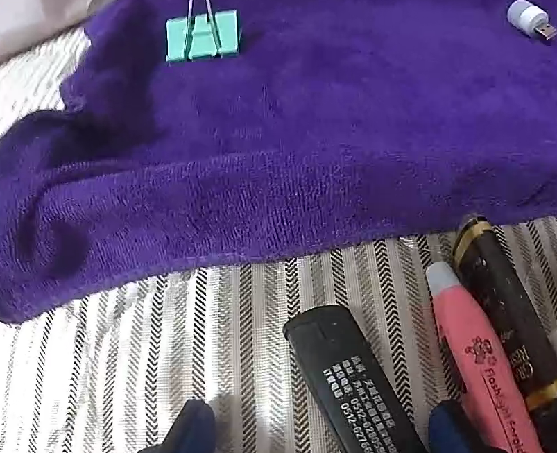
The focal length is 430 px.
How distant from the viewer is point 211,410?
119mm

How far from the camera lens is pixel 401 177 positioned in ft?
0.420

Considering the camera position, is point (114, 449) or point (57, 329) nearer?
point (114, 449)

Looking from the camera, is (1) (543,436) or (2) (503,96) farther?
(2) (503,96)

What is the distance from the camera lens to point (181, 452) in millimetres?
86

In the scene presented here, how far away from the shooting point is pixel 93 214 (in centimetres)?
13.2

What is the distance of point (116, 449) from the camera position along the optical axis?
0.372ft

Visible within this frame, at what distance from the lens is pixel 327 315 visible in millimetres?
124

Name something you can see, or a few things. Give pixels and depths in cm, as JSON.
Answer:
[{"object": "towel", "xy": [329, 129], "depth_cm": 18.2}, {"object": "black lighter", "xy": [370, 442], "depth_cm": 10.0}]

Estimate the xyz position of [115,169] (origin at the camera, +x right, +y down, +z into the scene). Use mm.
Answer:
(-62, -23, 154)

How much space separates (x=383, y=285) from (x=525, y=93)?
0.480 ft

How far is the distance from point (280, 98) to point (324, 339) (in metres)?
0.124

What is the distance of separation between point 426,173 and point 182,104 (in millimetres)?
128

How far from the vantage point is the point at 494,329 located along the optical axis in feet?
0.366

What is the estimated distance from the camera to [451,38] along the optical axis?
0.759ft

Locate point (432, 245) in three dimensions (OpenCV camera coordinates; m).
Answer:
(0.055, 0.006, 0.147)

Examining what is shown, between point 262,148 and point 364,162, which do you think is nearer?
point 364,162

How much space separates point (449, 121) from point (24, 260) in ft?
0.602
